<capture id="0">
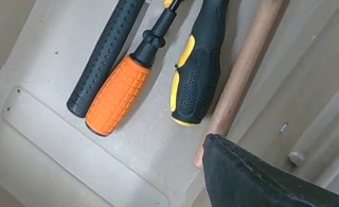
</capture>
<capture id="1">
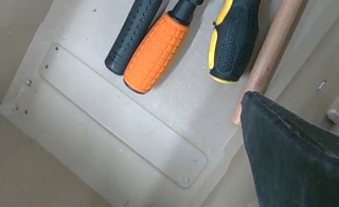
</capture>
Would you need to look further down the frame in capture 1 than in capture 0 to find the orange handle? no
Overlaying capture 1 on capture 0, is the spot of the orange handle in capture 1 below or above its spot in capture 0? above
